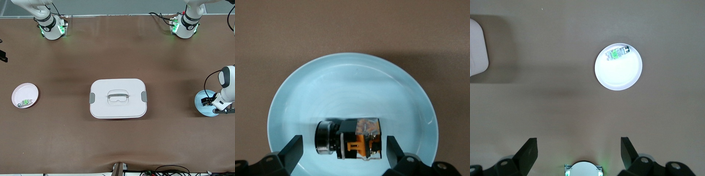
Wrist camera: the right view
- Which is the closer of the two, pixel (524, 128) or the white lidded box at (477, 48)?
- That would be the white lidded box at (477, 48).
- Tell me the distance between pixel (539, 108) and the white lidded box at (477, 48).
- They're about 31.4 cm apart.
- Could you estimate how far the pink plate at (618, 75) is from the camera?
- That's 57.4 cm.
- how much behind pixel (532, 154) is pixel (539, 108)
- Roughly 48.6 cm farther from the camera.
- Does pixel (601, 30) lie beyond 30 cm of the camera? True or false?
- True
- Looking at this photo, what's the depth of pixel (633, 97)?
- That's 60.3 cm.
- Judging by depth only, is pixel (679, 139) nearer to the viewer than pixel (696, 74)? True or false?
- False
